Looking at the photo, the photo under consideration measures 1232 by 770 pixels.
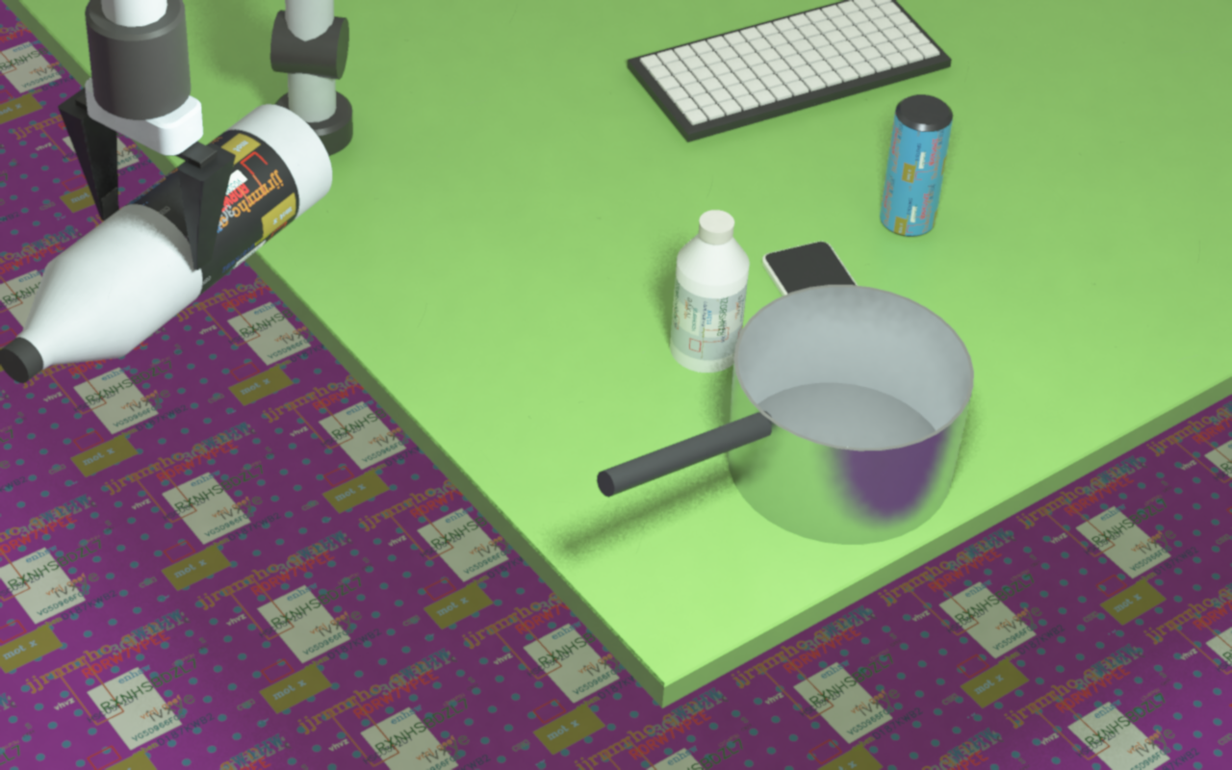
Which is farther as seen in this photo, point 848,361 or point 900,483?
point 848,361

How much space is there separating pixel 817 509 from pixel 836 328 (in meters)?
0.193

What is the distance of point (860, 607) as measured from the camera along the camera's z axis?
3.391 m

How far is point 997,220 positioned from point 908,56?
0.790ft

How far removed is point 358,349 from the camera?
2419mm

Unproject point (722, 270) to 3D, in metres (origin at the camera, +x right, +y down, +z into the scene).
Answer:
(0.091, -0.098, 2.345)

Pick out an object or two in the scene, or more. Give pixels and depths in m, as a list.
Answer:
- can (915, 165): 2.499 m

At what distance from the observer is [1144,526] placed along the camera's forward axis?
3.514 m

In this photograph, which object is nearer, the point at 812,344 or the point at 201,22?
the point at 812,344

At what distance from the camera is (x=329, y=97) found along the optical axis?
258.2 cm

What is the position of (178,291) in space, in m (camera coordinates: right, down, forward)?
(-0.326, -0.070, 2.035)

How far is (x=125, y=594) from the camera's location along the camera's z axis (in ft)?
10.996

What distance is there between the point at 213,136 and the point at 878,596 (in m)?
1.173

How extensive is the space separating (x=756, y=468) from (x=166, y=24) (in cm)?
65.0

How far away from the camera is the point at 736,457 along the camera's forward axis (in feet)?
7.537

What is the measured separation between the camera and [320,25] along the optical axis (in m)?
2.521

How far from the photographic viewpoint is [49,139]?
3.973 meters

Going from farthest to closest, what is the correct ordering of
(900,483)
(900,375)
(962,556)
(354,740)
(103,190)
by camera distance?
1. (962,556)
2. (354,740)
3. (900,375)
4. (900,483)
5. (103,190)
